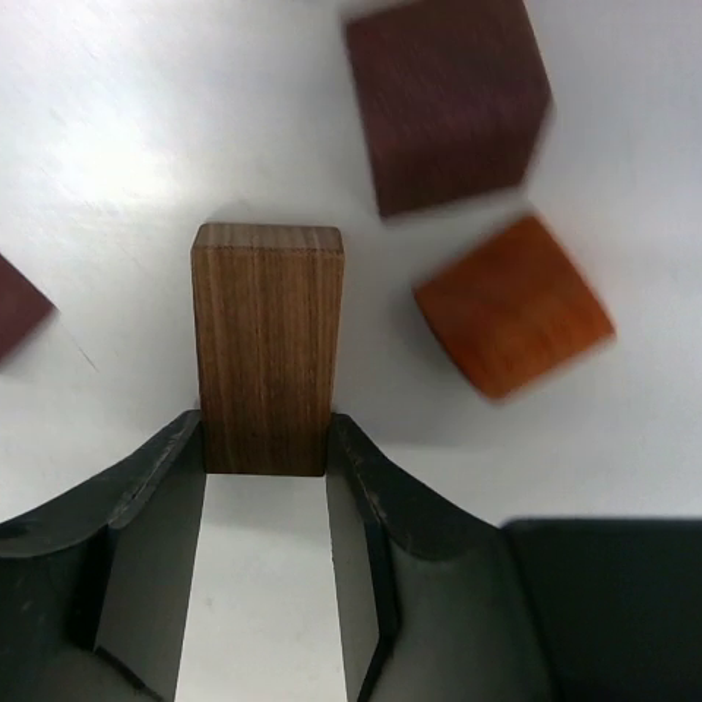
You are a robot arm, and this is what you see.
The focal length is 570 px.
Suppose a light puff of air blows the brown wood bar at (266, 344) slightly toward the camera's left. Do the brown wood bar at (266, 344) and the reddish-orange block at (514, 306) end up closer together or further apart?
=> Further apart
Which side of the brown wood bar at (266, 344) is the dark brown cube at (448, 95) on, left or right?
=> Right
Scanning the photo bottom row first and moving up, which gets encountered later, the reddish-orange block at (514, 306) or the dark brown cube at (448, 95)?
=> The dark brown cube
